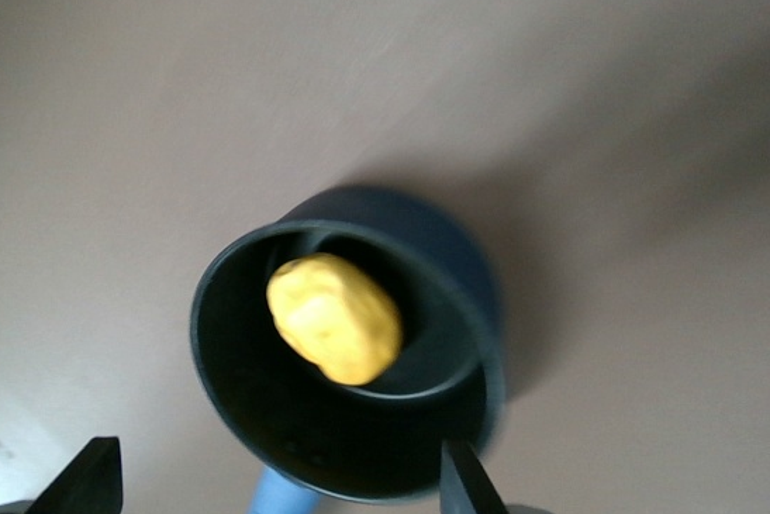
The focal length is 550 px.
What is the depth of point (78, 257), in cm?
44.1
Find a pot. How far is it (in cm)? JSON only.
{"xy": [425, 428], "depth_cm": 33.6}
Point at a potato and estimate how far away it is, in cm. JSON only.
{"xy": [334, 317], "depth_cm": 30.7}
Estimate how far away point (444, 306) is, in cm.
32.6
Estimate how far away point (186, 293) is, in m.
0.412
